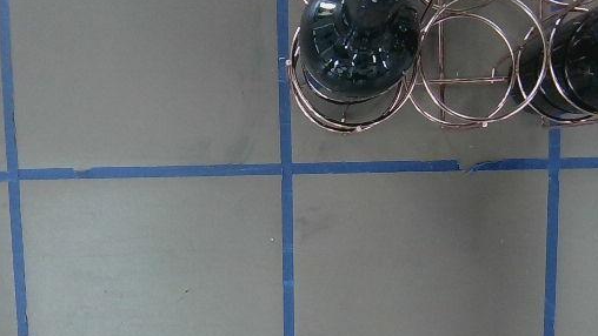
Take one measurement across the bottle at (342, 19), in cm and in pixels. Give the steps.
Real size ≈ 6.7 cm
Edges: (301, 19), (417, 19)
Size in pixels = 417 − 301 = 116 px
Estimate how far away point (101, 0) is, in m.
0.470
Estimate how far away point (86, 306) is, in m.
0.498
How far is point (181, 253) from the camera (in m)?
0.492
